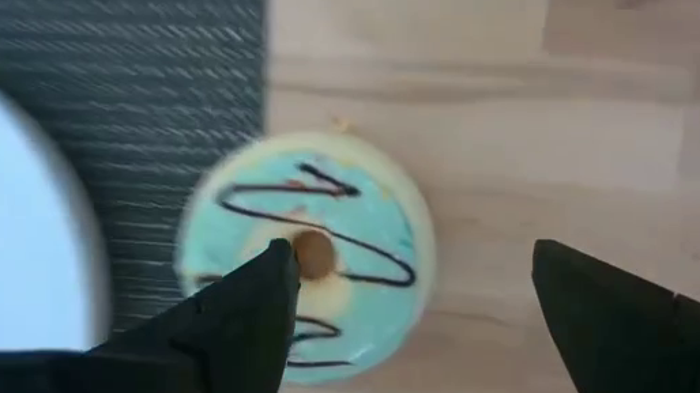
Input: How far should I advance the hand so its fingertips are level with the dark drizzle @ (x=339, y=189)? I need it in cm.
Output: 2.9 cm
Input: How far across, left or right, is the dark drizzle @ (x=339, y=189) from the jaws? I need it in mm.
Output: 22 mm to the left
